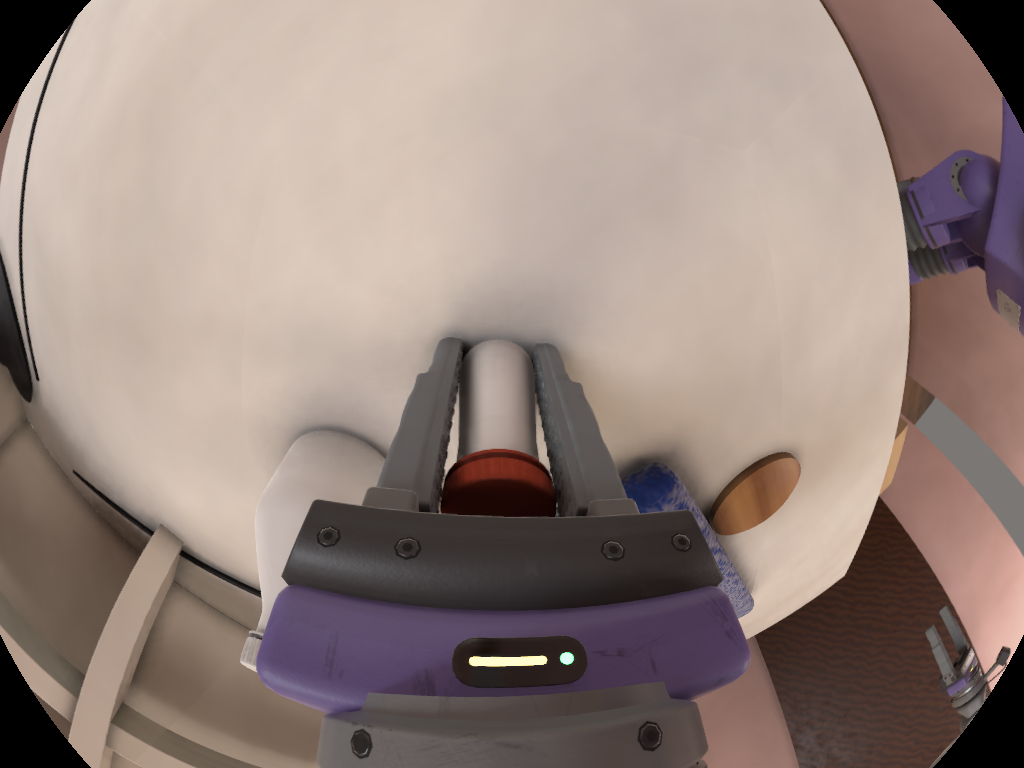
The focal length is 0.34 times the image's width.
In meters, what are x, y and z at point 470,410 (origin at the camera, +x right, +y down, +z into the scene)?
(-0.015, 0.009, 0.122)

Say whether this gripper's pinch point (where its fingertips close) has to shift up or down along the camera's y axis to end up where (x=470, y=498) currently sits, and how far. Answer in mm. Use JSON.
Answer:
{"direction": "down", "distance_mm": 45}

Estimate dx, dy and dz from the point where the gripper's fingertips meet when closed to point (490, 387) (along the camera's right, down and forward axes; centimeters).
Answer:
(-0.1, 1.5, -4.0)

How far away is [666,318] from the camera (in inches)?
6.38

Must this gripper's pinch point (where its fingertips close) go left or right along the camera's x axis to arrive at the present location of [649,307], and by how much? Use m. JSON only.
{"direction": "right", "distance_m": 0.075}

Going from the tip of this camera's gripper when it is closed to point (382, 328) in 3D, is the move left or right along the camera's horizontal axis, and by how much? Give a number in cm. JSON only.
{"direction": "left", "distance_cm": 5.6}

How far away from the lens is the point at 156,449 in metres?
0.195

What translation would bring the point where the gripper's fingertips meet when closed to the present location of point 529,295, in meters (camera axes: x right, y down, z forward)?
(0.015, -0.027, -0.013)

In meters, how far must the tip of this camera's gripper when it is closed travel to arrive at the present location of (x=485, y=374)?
0.034

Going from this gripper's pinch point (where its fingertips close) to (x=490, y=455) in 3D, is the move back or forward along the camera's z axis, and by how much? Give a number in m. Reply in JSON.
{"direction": "back", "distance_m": 0.073}

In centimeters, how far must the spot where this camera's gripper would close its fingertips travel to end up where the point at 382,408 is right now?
7.2

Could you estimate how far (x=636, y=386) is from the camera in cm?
18.2

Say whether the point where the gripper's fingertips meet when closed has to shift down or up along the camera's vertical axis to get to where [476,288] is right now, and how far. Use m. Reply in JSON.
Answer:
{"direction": "up", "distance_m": 0.030}

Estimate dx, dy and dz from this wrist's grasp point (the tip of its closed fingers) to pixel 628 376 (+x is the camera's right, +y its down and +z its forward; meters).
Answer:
(0.070, 0.010, 0.011)

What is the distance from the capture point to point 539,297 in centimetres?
15.5

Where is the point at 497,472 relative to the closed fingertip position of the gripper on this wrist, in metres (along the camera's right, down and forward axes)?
(0.003, 0.037, -0.081)

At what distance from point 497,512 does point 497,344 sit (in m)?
0.083

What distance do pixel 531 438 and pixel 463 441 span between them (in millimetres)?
22

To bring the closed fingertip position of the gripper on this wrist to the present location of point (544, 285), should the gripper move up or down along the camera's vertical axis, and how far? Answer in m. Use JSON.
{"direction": "up", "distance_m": 0.031}

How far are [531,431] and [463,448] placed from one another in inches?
0.97
